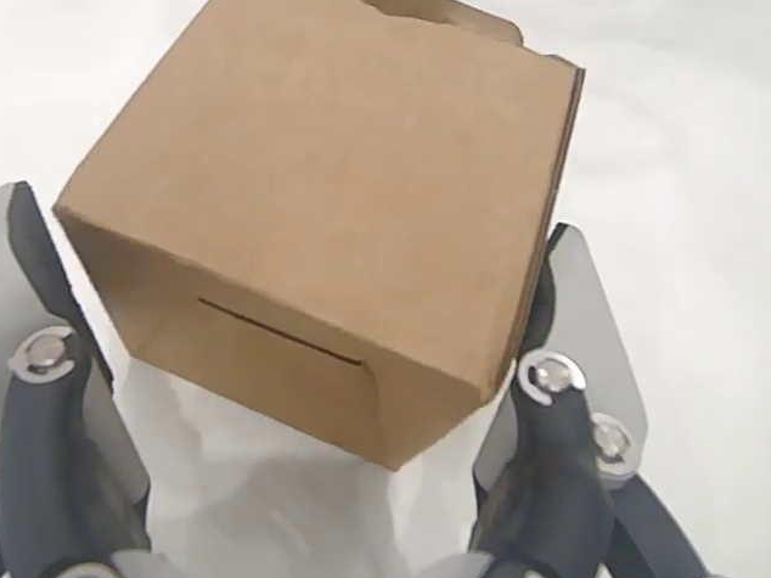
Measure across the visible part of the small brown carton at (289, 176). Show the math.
True span: about 8.0 cm
Endpoints: (126, 104), (535, 285)
Span in the image = sqrt((535 - 126)^2 + (285 - 104)^2) = 447 px
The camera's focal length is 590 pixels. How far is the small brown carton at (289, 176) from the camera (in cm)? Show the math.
Distance from the camera = focal length * true span / span in the image = 590 * 8.0 / 447 = 10.6 cm
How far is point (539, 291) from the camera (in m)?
0.106
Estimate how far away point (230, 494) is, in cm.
14.6
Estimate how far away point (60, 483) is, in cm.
7.0
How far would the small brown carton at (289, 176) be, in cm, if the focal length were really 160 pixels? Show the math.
Distance from the camera = focal length * true span / span in the image = 160 * 8.0 / 447 = 2.9 cm
